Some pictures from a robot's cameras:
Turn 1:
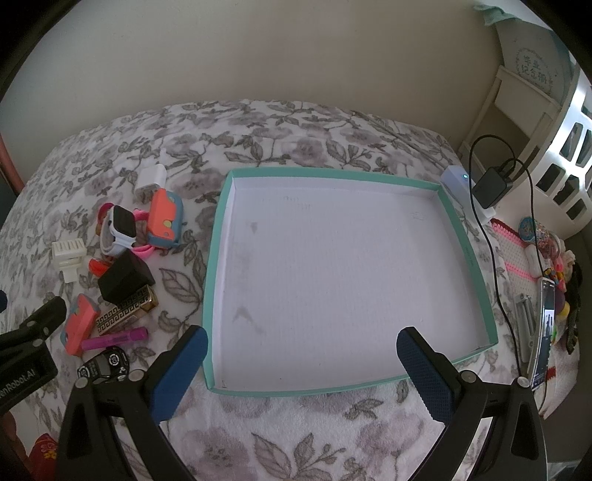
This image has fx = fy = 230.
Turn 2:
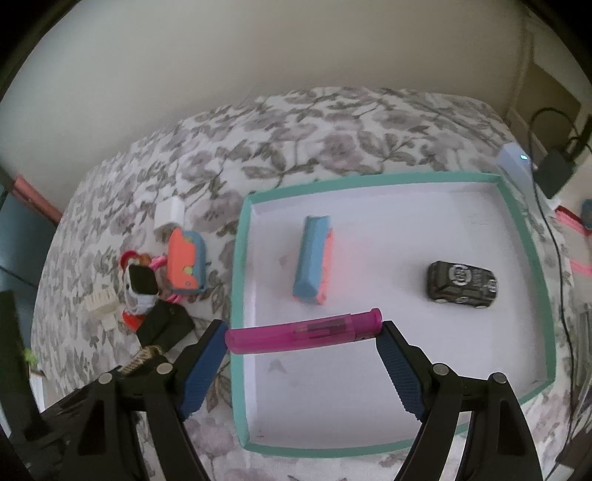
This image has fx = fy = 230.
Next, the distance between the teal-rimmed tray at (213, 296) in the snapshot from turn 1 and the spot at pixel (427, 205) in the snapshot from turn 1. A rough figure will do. Around 296 millimetres.
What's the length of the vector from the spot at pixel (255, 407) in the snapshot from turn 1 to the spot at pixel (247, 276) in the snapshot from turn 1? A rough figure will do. Around 121 millimetres.
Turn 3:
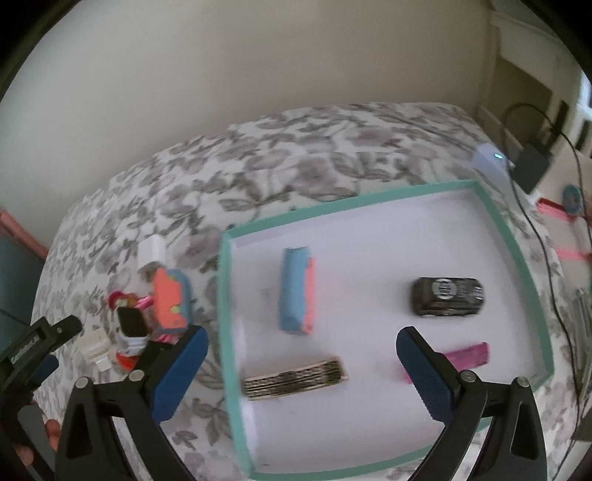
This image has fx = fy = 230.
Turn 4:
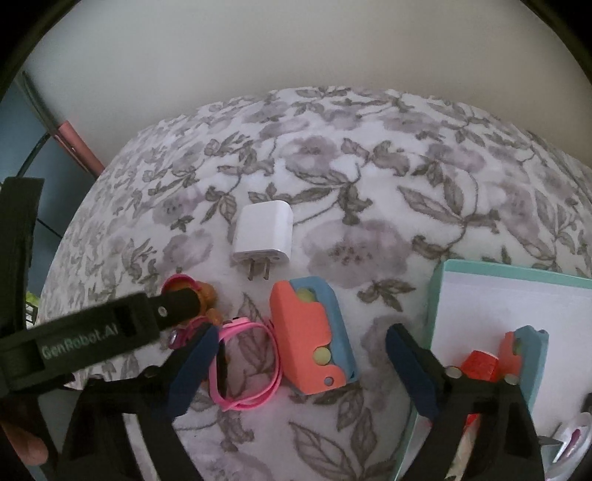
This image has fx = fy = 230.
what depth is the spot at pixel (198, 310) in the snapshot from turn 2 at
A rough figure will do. Around 213 millimetres.
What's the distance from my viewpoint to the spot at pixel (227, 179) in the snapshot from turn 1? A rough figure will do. Around 234 millimetres.
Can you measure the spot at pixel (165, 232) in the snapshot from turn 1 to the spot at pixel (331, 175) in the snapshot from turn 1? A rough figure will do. Around 199 millimetres.
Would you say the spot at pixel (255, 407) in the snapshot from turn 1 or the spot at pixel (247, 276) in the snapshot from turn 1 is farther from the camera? The spot at pixel (247, 276) in the snapshot from turn 1.
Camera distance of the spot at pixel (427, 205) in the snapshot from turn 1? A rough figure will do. Around 284 millimetres.
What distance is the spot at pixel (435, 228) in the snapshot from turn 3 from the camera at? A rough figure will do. Around 205 millimetres.
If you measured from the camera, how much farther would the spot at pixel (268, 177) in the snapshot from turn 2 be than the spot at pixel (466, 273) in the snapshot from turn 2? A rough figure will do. Around 115 millimetres.
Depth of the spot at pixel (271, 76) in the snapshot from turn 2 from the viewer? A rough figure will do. Around 349 millimetres.
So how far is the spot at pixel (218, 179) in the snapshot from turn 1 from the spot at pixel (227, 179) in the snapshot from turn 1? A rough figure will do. Around 51 millimetres.
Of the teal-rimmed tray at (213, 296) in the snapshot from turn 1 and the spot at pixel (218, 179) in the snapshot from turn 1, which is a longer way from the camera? The spot at pixel (218, 179) in the snapshot from turn 1.
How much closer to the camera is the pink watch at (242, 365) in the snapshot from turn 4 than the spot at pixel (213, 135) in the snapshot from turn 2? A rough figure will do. 193 millimetres.
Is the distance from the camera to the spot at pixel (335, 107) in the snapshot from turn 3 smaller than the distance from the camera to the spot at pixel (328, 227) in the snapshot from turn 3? No.
